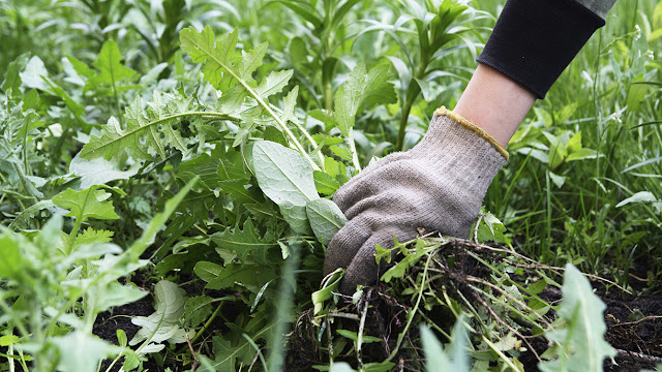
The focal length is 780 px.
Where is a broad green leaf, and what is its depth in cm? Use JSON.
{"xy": [286, 181], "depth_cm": 71.8}
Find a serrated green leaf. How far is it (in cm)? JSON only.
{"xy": [141, 131], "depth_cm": 75.4}
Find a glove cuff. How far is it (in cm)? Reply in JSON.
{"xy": [473, 129], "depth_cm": 72.0}
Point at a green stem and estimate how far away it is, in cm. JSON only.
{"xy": [412, 310], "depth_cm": 64.5}
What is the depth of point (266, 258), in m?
0.71
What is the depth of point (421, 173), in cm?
70.4
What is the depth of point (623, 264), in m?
0.86
